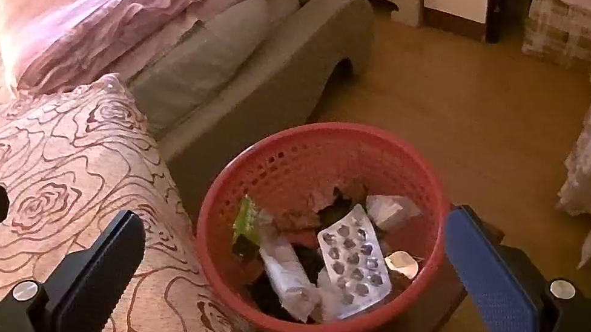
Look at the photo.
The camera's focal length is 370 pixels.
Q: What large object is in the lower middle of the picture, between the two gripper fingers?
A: a red plastic basket
Q: Tell me: the green packet @ 245,218 or the crumpled white wrapper @ 292,273, which is nearer the camera?
A: the crumpled white wrapper
Q: the small white scrap @ 389,210, width
A: 4.0 centimeters
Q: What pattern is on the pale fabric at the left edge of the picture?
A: swirling rose-like outlines
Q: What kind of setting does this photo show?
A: It shows an indoor room with a wood-toned floor and soft furniture.
